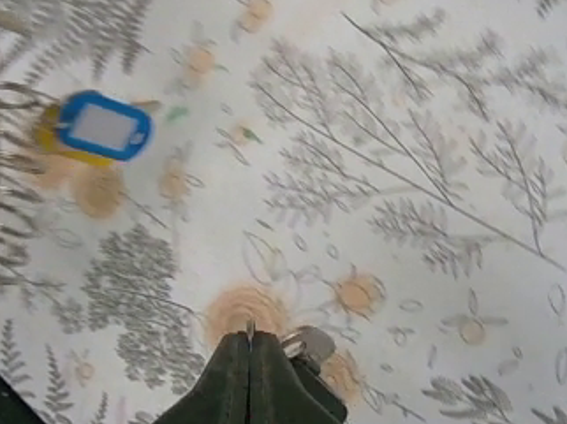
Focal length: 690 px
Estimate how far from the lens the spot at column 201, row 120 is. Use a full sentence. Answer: The spot at column 201, row 120 appears at a camera distance of 0.326m.
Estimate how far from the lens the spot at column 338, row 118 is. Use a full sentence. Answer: The spot at column 338, row 118 appears at a camera distance of 0.300m.
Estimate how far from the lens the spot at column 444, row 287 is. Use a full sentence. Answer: The spot at column 444, row 287 appears at a camera distance of 0.276m.
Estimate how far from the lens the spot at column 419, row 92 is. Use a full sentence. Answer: The spot at column 419, row 92 appears at a camera distance of 0.288m.
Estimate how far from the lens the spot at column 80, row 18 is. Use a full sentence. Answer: The spot at column 80, row 18 appears at a camera distance of 0.359m.
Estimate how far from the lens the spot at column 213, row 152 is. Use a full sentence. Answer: The spot at column 213, row 152 appears at a camera distance of 0.322m.
